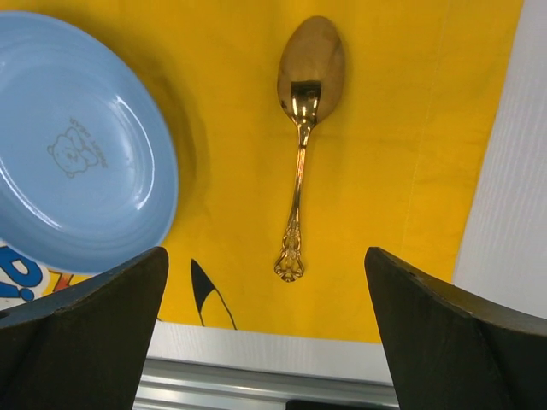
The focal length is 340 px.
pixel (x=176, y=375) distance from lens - 369 millimeters
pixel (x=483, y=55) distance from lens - 205 millimeters
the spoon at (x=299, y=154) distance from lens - 238 millimeters
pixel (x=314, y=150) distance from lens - 243 millimeters
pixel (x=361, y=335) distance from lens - 307 millimeters
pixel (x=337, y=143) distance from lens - 238 millimeters
